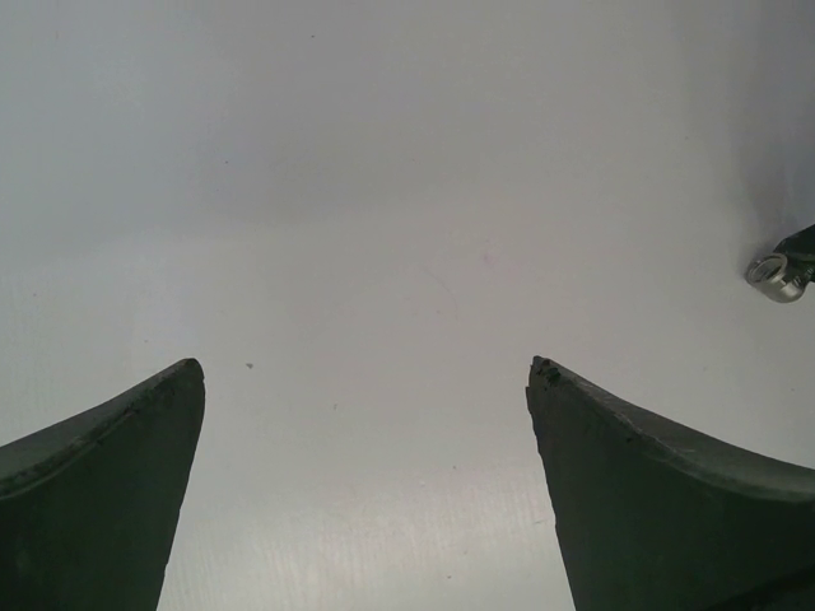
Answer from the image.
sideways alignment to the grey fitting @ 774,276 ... 10.2 inches right
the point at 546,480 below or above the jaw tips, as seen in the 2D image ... below
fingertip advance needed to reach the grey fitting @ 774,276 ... 6.0 inches
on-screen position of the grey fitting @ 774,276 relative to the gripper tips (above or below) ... above
